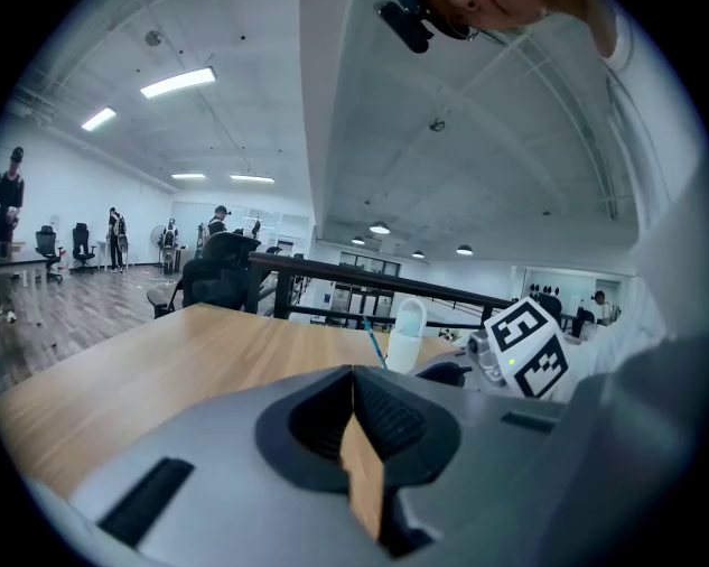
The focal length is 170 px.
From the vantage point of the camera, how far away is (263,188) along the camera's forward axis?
3.93 meters

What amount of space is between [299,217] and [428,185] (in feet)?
11.25

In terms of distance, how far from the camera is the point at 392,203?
4426mm

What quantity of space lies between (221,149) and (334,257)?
478.8cm

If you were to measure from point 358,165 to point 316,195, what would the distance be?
138.1cm

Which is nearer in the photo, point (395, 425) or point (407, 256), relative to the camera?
point (395, 425)

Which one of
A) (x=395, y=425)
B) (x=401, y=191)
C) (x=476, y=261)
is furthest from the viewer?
(x=476, y=261)

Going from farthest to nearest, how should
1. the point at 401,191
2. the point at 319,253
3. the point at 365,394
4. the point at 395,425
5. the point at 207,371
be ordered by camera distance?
the point at 319,253
the point at 401,191
the point at 207,371
the point at 365,394
the point at 395,425

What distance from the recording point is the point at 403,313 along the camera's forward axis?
417 mm

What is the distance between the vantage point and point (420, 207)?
4.34 m

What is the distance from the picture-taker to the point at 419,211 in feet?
14.89

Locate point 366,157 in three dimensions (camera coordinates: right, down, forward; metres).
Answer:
(0.245, -2.463, 2.835)

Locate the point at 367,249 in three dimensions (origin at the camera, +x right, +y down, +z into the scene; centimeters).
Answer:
(52.4, -133.6, 646.6)

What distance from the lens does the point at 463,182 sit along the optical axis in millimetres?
2878

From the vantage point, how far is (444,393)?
6.1cm

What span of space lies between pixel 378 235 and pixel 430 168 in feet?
10.81

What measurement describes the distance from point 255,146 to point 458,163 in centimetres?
414.6

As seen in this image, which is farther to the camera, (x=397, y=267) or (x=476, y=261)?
(x=397, y=267)

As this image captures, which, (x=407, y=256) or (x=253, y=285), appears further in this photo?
(x=407, y=256)

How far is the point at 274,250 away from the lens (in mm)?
1750

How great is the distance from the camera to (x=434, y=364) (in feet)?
0.66

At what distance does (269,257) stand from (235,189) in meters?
4.96

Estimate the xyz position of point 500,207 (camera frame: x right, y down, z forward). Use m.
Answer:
(3.663, -1.906, 3.258)
